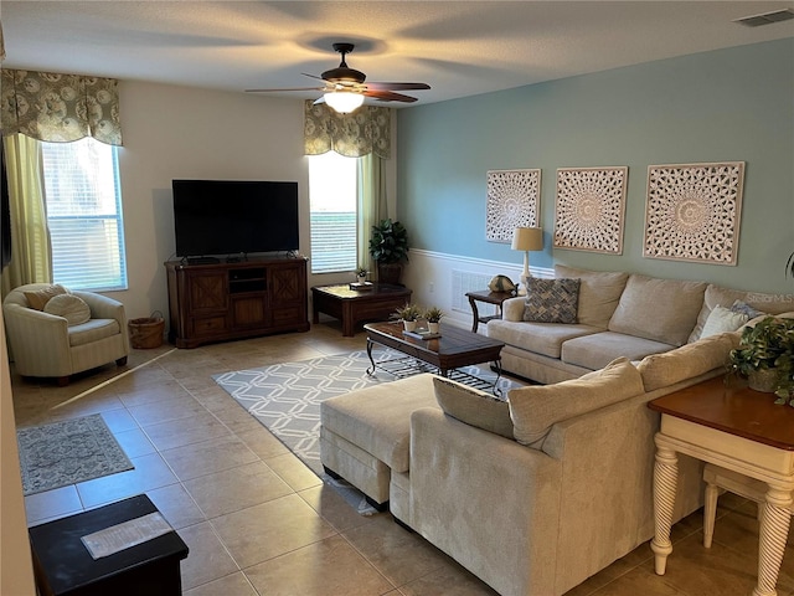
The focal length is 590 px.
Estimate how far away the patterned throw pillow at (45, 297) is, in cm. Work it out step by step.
Endpoints: (26, 302), (67, 292)
Physical size ≈ 37.7 cm
Size in pixels = √((67 - 26)² + (302 - 292)²) = 42 px
Depth = focal length × physical size / size in pixels = 590 × 37.7 / 42 = 529.6 cm
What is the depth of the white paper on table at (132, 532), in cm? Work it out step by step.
Endpoints: (86, 549), (166, 521)
Physical size ≈ 27.5 cm
Size in pixels = √((166 - 86)² + (549 - 521)²) = 85 px
Depth = focal length × physical size / size in pixels = 590 × 27.5 / 85 = 190.9 cm
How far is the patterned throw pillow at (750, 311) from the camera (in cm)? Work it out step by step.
Endpoints: (735, 301), (763, 315)
Physical size ≈ 21.7 cm
Size in pixels = √((763 - 735)² + (315 - 301)²) = 31 px
Depth = focal length × physical size / size in pixels = 590 × 21.7 / 31 = 413.0 cm
